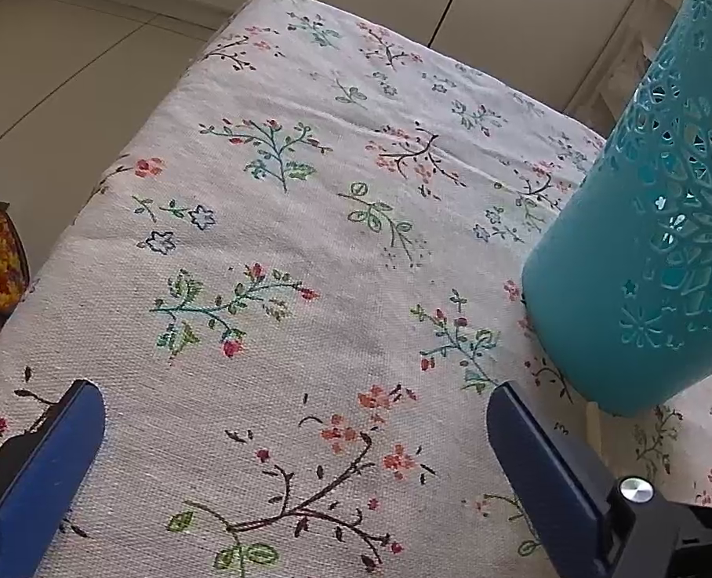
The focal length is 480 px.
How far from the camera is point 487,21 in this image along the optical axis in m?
0.93

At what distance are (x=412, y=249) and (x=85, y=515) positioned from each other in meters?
0.15

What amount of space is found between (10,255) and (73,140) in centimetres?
37.9

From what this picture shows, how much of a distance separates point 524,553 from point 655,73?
170mm

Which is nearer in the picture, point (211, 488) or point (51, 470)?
point (51, 470)

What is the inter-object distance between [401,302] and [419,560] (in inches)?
3.56

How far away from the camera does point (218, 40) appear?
23.8cm

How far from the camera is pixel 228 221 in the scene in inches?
6.46

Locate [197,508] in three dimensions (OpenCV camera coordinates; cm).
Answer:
(-3.8, 5.6, 10.7)

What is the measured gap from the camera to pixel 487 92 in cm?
31.9

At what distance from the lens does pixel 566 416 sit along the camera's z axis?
17.8 cm

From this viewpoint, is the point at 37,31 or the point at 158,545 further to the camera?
the point at 37,31

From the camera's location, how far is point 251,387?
0.13 m

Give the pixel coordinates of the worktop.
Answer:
[297,213]

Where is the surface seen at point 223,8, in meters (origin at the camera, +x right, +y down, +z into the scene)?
(-0.306, -0.678, 0.990)

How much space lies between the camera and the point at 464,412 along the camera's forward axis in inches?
6.29

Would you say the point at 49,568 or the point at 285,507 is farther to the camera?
the point at 285,507

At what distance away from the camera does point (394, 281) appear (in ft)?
0.59
